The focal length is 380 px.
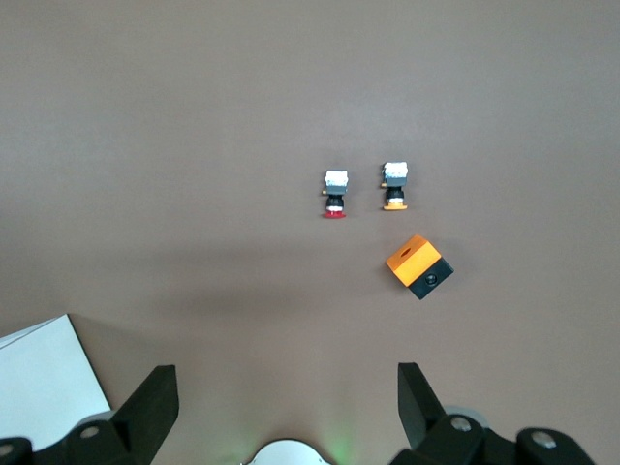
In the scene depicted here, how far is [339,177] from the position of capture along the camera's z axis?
0.607 meters

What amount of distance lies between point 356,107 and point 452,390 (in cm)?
53.8

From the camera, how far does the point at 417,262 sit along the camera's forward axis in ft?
1.889

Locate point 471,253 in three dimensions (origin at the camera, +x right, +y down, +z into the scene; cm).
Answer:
(27.6, 3.4, 64.9)

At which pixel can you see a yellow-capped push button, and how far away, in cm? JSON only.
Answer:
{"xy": [394, 184], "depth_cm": 60.7}

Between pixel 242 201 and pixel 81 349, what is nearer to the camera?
pixel 242 201

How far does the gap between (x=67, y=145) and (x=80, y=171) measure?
0.049 meters

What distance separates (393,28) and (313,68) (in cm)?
14.2

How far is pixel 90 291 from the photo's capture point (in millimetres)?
676

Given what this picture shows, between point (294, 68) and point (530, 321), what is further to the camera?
point (530, 321)

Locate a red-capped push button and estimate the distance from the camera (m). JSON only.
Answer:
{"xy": [336, 195], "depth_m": 0.614}

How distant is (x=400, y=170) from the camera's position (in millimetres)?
602

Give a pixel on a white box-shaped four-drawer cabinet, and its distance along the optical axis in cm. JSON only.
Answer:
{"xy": [43, 379], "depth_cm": 58.5}

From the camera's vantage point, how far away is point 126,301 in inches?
26.69

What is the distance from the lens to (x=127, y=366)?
0.697m

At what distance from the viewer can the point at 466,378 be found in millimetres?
685

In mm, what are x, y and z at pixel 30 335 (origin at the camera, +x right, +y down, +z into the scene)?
(-446, 161, 588)

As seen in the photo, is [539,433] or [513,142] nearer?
[539,433]

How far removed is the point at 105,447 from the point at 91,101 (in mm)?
676

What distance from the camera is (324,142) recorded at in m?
0.626
